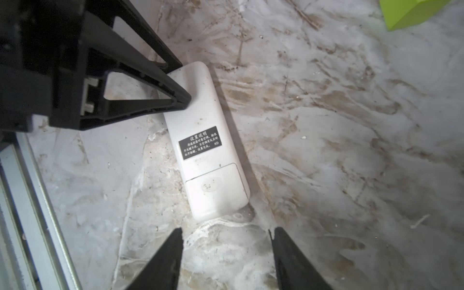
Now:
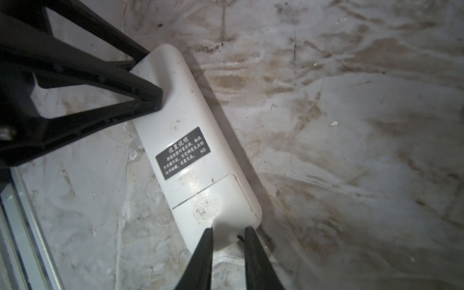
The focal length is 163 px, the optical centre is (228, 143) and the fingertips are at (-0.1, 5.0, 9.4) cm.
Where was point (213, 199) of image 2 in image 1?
[218, 178]
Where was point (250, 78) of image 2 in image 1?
[254, 97]
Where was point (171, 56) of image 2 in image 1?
[203, 72]
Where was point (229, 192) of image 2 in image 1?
[231, 175]
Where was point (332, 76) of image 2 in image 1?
[306, 107]
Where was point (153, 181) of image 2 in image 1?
[167, 160]
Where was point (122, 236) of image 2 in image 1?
[132, 201]
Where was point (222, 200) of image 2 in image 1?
[224, 180]
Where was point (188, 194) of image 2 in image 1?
[200, 172]
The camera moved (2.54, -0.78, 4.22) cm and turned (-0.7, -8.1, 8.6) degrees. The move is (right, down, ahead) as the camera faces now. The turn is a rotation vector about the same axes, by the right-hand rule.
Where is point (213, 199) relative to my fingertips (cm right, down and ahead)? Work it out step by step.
Match in image 1: (218, 178)
Lens distortion: small
With the camera's turn undone = (218, 178) rotated by (0.7, 8.1, -8.6) degrees = (246, 175)
Shift in x = 246 - 213 = 33 px
Pixels from centre = 246 - 228 = 18 px
Depth = (focal length * move right - pixels from centre * move ahead) / shift = (163 * 2.54 - 18 * 4.22) / 33 = (414.02 - 75.96) / 33 = 338.06 / 33 = 10.2 cm
Right of the camera: about -0.9 cm
Down from the camera: about 3.3 cm
Offset = (right, down, depth) - fingertips = (-0.9, 3.3, 10.2) - (-0.1, 5.0, 9.4) = (-0.8, -1.7, 0.8) cm
Between the fingers? maybe
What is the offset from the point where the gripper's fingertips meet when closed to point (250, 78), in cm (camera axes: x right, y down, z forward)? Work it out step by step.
Match in image 1: (254, 97)
Lens distortion: small
With the camera's turn undone = (254, 97) rotated by (0.7, 8.1, -8.6) degrees = (271, 88)
Shift in x = 271 - 250 = 21 px
Pixels from centre = 271 - 228 = 43 px
Depth = (focal length * move right - pixels from centre * move ahead) / shift = (163 * 2.54 - 43 * 4.22) / 21 = (414.02 - 181.46) / 21 = 232.56 / 21 = 11.1 cm
Right of the camera: about 1.5 cm
Down from the camera: about -4.1 cm
Offset = (right, down, depth) - fingertips = (1.5, -4.1, 11.1) - (-0.1, 5.0, 9.4) = (1.6, -9.1, 1.7) cm
Between the fingers? no
